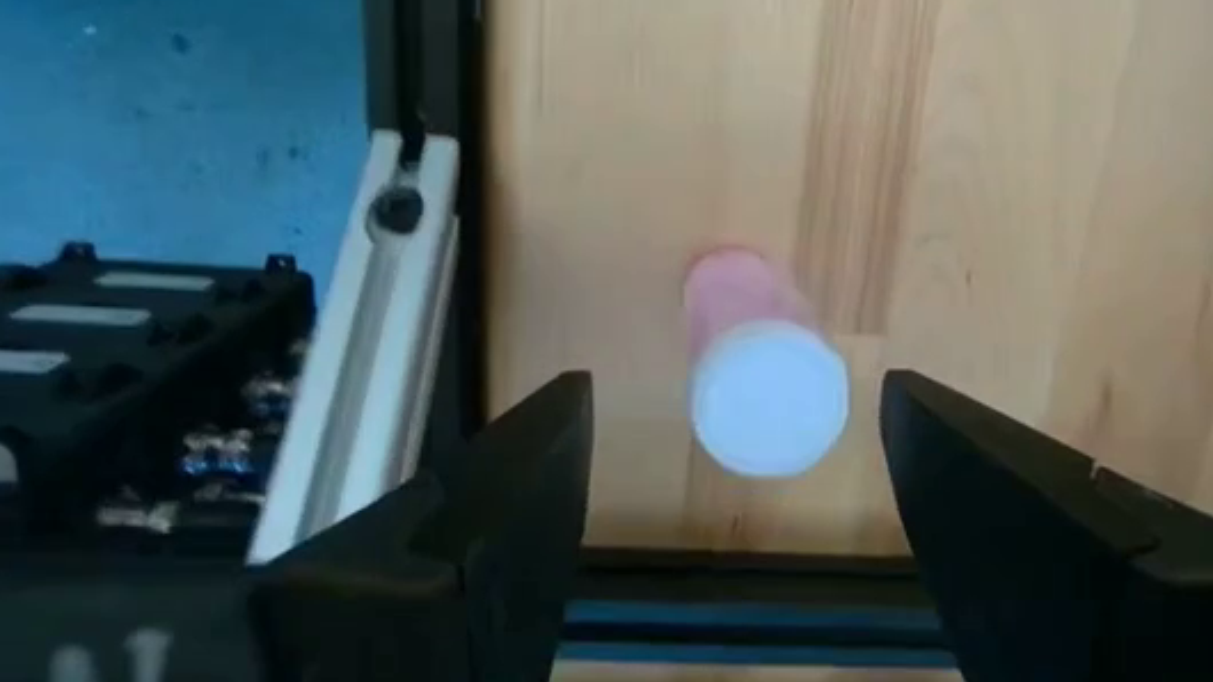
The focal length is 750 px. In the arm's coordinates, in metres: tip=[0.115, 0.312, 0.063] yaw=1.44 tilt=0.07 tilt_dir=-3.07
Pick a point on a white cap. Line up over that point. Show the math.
White cap: at (760, 383)
Where the gripper would land: (750, 391)
Offset right in the picture ≈ 0.002 m
Offset up in the picture ≈ 0.001 m
Picture right, in the arm's axes = (cos(yaw), sin(yaw)) = (cos(1.44), sin(1.44)) = (0.130, 0.991)
Picture up, in the arm's axes = (-sin(yaw), cos(yaw)) = (-0.991, 0.130)
Move = offset right × picture right + offset up × picture up = 0.002 × (0.130, 0.991) + 0.001 × (-0.991, 0.130) = (-0.001, 0.002) m
New position = tip + move = (0.115, 0.312) + (-0.001, 0.002) = (0.114, 0.314) m
Length of the move = √((-0.001)² + 0.002²) = 0.002 m
Lined up to begin with (within 0.02 m)? 0.002 < 0.02, so yes
